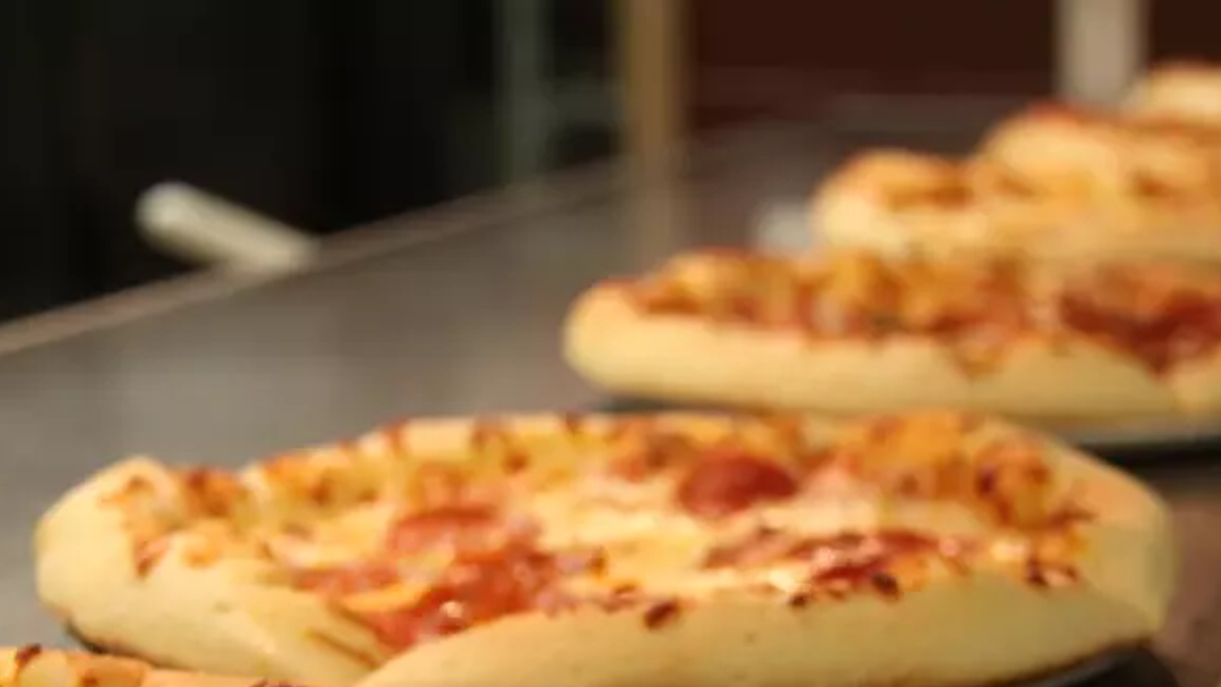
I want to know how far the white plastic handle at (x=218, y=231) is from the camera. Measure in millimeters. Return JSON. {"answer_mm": 1956}
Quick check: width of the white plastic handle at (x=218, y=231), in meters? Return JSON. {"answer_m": 0.032}
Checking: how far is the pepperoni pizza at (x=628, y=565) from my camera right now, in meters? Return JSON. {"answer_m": 1.191}
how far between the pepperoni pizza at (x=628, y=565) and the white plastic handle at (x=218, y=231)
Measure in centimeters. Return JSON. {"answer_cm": 81.7}
